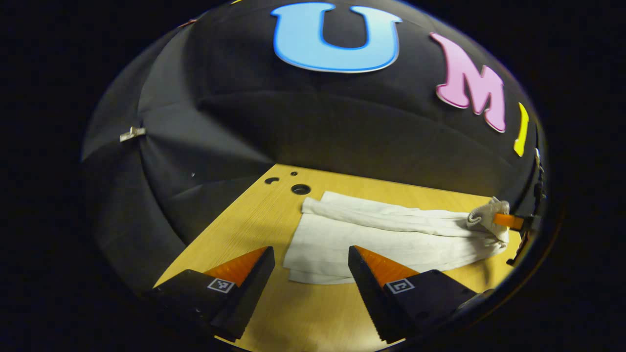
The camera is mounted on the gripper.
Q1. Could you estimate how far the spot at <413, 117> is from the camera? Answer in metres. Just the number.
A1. 0.292

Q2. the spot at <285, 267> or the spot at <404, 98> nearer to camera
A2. spot at <285, 267>

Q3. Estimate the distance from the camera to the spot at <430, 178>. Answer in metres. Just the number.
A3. 0.404

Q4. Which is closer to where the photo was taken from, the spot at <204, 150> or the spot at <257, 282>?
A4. spot at <257, 282>

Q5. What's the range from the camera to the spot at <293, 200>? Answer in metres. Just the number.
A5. 0.358

